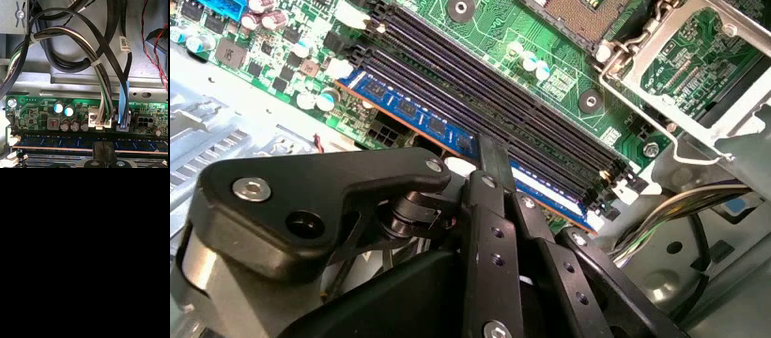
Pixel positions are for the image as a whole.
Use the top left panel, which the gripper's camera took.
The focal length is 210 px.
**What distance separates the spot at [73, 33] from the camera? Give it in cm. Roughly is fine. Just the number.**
13

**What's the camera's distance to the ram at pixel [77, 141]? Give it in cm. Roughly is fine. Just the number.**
18

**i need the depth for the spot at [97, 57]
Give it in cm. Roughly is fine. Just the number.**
13

